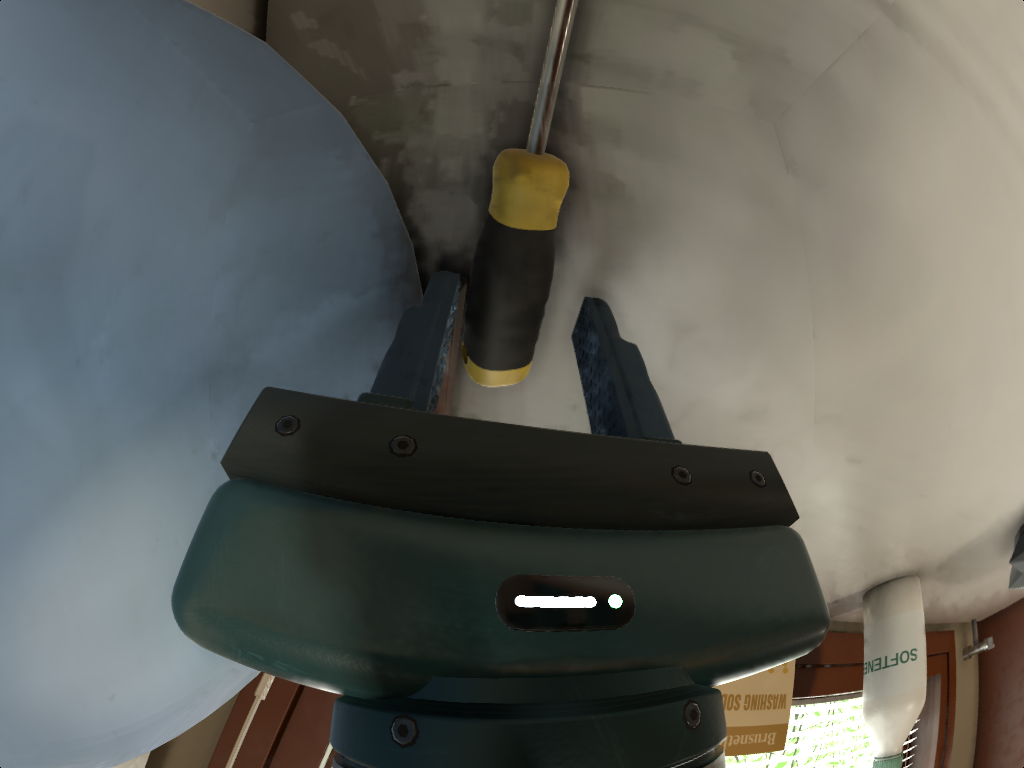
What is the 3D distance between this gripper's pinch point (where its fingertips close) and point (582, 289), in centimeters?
3.1

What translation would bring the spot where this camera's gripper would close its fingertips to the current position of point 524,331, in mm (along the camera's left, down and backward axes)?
(-2, 10, 0)

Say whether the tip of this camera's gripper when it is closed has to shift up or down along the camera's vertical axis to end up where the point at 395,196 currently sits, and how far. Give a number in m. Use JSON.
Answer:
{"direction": "up", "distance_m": 0.053}

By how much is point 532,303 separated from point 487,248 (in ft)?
0.09

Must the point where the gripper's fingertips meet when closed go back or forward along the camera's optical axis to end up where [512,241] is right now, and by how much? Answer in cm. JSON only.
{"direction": "back", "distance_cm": 2.6}

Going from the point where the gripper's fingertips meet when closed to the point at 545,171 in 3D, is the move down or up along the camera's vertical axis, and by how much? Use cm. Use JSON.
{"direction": "up", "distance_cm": 3.6}

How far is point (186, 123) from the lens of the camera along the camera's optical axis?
0.04 metres

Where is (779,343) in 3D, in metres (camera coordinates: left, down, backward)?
(-0.120, -0.018, -0.144)

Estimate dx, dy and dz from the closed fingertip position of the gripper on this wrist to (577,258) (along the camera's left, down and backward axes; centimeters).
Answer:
(-2.4, -2.1, -0.1)

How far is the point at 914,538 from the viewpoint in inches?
7.74

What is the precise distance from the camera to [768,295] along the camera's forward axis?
0.13 meters

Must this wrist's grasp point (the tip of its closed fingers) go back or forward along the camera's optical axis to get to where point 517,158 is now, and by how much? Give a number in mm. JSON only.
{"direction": "back", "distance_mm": 42}

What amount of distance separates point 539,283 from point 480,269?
22 mm

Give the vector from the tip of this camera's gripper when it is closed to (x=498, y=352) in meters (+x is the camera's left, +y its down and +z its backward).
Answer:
(0.008, 0.018, -0.004)

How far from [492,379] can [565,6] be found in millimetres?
144

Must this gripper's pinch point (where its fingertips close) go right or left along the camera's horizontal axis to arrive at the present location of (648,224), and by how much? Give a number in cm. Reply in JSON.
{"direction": "right", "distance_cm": 4.9}

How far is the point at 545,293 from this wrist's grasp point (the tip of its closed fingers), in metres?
0.01

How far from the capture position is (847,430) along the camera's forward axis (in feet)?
0.52

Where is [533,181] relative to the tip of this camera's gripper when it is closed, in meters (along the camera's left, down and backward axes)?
(-0.004, -0.032, 0.041)

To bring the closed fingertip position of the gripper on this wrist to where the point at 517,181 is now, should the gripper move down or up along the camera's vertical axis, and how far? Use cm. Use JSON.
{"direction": "up", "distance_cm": 3.2}
